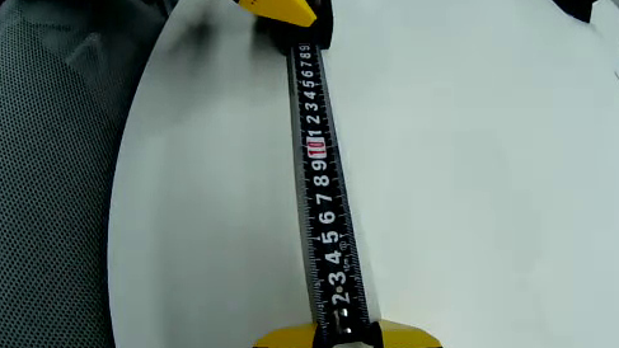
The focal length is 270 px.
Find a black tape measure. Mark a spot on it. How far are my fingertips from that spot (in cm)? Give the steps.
Where the fingertips would meet: at (348, 319), depth ≈ 12.5 cm
Black tape measure: at (327, 234), depth ≈ 12.6 cm
Ahead = object depth − fingertip depth = 12.6 − 12.5 = 0.1 cm
Right of the fingertips ≈ -1.0 cm
Down from the fingertips ≈ -4.4 cm
Distance = √(ahead² + right² + down²) = √(0.1² + (-1.0)² + (-4.4)²) = 4.5 cm
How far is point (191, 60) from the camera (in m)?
0.19
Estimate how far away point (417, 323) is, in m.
0.12
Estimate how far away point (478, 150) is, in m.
0.15
